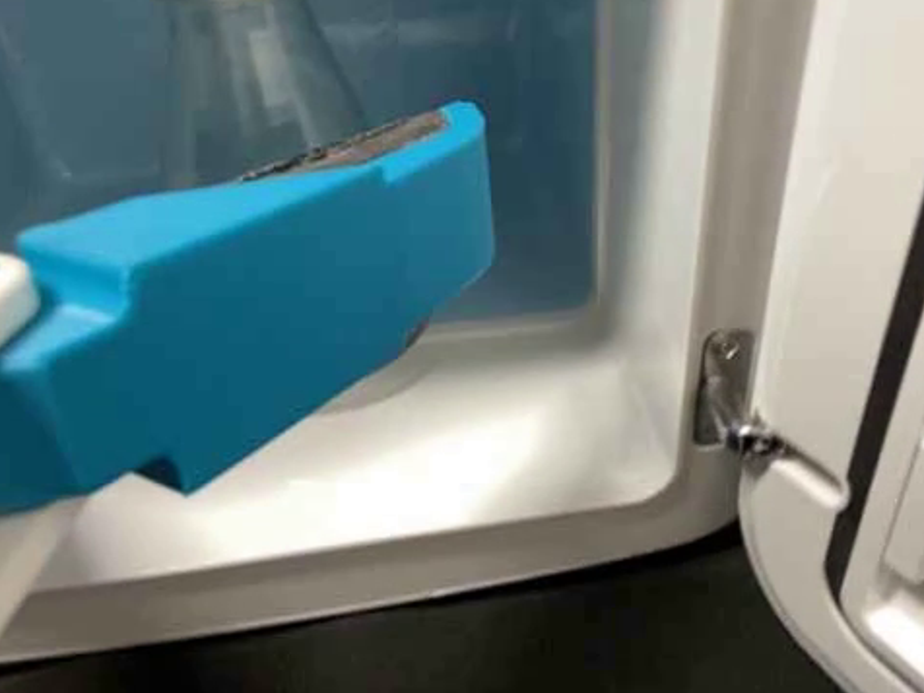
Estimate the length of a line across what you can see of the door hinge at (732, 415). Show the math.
Actual size ≈ 2.8 cm
Edge pixels: (708, 339), (747, 461)
Size in pixels = √((747 − 708)² + (461 − 339)²) = 128 px
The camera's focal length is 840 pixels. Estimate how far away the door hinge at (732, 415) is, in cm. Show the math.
Distance = focal length × actual size ÷ size in pixels = 840 × 2.8 ÷ 128 = 18.4 cm
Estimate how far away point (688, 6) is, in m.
0.165
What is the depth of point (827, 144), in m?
0.147
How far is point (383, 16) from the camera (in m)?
0.329
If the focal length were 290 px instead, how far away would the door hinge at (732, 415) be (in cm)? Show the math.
Distance = focal length × actual size ÷ size in pixels = 290 × 2.8 ÷ 128 = 6.3 cm
